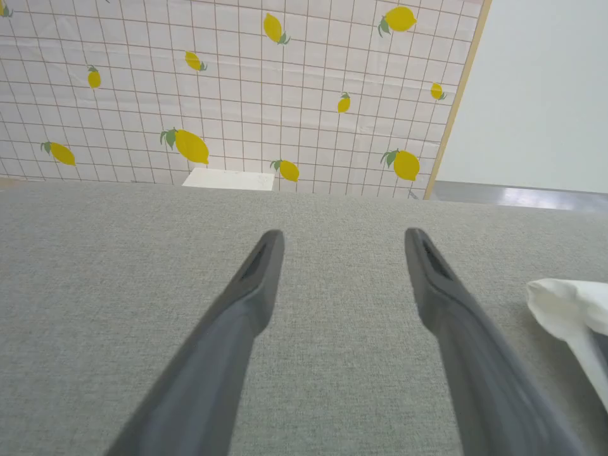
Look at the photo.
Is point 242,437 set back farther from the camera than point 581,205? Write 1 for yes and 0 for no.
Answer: 0
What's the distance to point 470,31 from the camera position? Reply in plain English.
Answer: Roughly 0.669m.
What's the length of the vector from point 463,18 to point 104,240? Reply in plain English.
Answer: Around 0.815m, point to point.
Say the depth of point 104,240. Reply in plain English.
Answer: It's roughly 0.282m from the lens.
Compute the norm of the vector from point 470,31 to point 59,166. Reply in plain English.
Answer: It comes to 1.118m.
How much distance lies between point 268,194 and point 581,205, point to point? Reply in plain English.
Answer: About 1.407m apart.
